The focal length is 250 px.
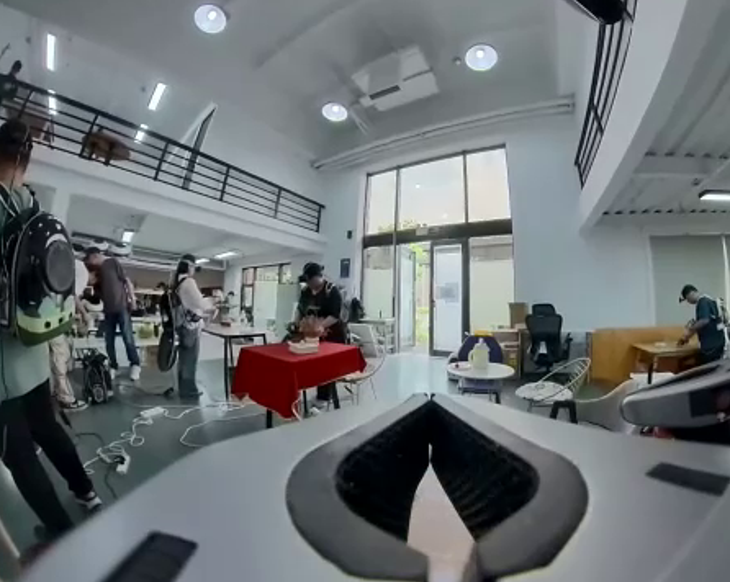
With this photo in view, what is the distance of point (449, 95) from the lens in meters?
3.89

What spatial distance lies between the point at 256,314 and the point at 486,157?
746.0cm

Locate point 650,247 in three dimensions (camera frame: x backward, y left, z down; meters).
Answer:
(-2.185, -4.294, -0.590)

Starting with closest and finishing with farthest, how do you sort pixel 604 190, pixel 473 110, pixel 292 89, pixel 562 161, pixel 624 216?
pixel 604 190, pixel 624 216, pixel 562 161, pixel 473 110, pixel 292 89

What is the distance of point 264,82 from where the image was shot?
4.37 m

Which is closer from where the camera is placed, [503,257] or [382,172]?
[503,257]

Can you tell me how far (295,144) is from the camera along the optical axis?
549.1cm

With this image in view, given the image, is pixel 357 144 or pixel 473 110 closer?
pixel 473 110

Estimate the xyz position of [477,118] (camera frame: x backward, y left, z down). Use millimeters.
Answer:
(-3604, -1929, -3210)

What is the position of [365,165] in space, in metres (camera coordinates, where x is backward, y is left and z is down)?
(-5.654, 0.073, -3.033)

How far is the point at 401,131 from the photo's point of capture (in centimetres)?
463.5

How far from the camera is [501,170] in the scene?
395.4 cm

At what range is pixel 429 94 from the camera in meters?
3.65

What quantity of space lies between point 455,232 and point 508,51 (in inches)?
134.69

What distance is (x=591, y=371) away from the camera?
2627 mm

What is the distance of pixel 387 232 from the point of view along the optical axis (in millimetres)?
5347

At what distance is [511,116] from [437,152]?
66.27 inches

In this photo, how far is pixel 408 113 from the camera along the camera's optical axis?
457.4 cm

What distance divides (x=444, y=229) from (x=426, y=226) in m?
0.40

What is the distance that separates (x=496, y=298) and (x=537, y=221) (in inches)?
61.01

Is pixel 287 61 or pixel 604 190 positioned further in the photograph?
pixel 287 61

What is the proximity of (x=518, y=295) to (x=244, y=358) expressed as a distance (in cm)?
385.9

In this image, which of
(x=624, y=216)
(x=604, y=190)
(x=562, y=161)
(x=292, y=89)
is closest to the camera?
(x=604, y=190)
